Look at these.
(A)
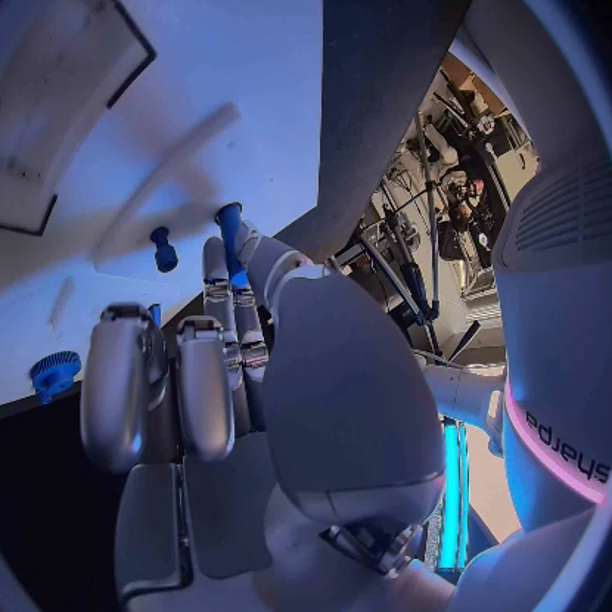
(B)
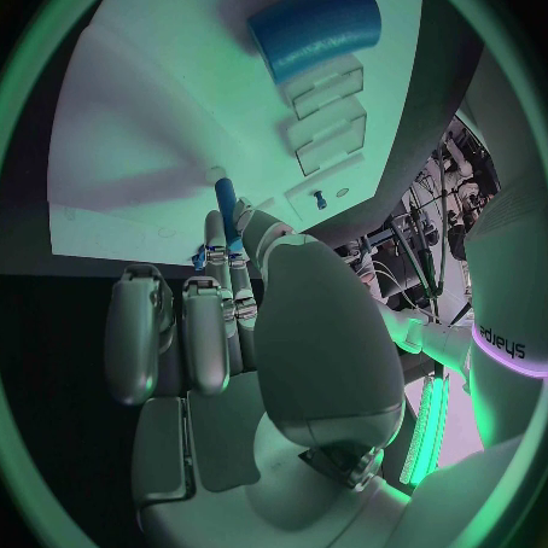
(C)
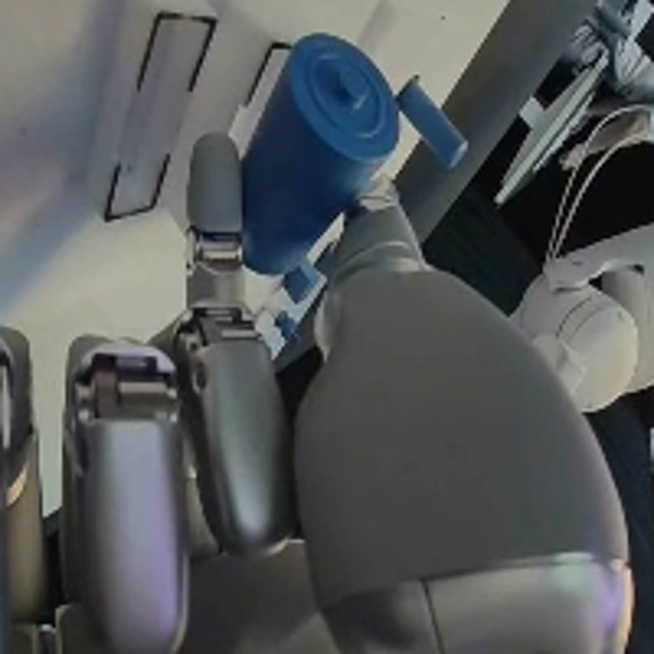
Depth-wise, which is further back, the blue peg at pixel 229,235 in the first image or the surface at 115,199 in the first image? The blue peg at pixel 229,235 in the first image, it's more distant.
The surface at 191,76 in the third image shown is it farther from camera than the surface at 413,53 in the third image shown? No.
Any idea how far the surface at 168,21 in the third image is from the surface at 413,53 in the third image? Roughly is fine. It's about 16 centimetres.
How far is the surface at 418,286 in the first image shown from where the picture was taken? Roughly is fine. That's 64 centimetres.
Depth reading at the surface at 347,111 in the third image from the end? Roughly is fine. 12 centimetres from the camera.
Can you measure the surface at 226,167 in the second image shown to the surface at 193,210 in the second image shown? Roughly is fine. Just about 6 centimetres.
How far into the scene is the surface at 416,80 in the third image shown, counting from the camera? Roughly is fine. Looks like 22 centimetres.
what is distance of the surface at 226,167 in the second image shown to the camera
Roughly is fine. 13 centimetres.
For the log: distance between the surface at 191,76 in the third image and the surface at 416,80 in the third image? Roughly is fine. Best guess: 16 centimetres.
